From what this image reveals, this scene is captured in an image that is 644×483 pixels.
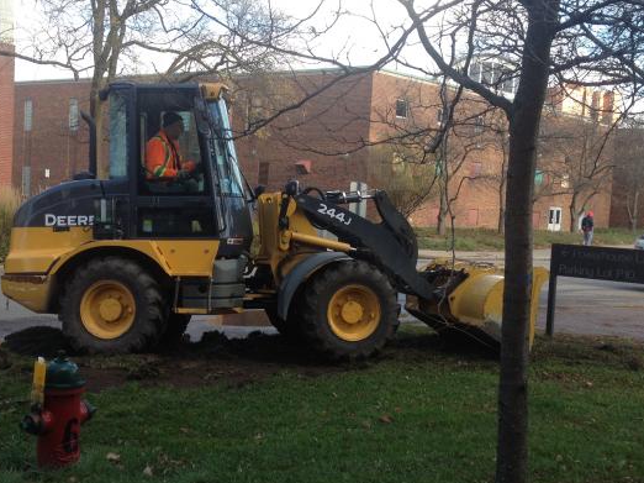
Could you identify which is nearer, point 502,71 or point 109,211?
point 502,71

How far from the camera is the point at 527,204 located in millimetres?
3849

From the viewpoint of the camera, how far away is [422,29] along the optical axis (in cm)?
432

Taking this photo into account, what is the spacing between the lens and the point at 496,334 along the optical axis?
8.27 meters

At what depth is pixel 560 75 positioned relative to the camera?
4.70 m

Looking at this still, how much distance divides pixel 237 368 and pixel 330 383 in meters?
1.02

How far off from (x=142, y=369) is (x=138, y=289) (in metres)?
1.10

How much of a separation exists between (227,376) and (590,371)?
3463 mm

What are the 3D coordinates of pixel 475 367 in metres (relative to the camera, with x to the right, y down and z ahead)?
(1.50, 1.23, 8.11)

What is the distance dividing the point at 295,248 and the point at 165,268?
1.36 meters

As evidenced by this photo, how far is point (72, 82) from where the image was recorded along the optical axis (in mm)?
49945

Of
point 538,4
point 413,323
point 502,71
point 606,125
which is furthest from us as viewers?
point 413,323

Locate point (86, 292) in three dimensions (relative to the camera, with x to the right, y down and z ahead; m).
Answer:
(-2.35, 0.51, 8.32)

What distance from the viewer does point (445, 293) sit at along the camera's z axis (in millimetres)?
8885

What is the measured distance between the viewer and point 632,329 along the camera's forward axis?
1275 centimetres

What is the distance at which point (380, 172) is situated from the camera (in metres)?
37.5

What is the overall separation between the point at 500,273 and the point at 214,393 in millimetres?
3900

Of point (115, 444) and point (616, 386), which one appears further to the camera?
point (616, 386)

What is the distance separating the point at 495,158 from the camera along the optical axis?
142 feet

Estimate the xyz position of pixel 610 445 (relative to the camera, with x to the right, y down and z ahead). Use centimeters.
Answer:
(191, 135, 549)

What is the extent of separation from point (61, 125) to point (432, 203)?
2345cm

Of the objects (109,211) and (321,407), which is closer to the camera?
(321,407)

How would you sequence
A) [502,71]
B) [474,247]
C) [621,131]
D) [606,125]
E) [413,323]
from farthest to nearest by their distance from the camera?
[474,247] → [413,323] → [621,131] → [606,125] → [502,71]
